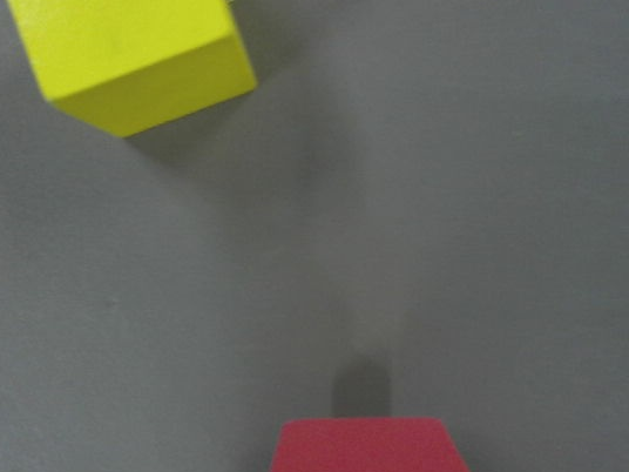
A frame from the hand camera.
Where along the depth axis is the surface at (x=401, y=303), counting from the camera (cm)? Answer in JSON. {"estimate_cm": 18.8}
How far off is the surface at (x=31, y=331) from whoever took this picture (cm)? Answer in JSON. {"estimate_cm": 19.1}
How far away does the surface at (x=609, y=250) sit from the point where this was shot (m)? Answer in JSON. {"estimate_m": 0.186}
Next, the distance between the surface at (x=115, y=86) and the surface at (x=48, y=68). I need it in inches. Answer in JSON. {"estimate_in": 0.6}
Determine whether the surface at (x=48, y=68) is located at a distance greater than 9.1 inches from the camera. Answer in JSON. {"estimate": false}
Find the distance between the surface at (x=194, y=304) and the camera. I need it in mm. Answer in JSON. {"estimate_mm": 190}
